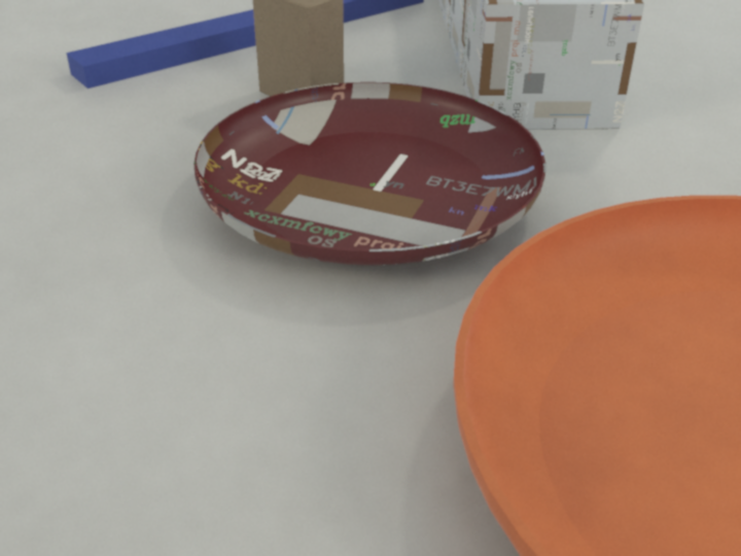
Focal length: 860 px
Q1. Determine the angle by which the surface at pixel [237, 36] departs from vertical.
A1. 0 degrees

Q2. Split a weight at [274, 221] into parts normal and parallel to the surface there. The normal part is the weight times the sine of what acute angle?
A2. 90 degrees

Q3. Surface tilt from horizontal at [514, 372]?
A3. 28 degrees

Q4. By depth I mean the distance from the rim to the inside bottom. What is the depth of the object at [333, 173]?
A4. 1.9 centimeters

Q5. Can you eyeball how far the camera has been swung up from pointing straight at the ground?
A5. 54 degrees

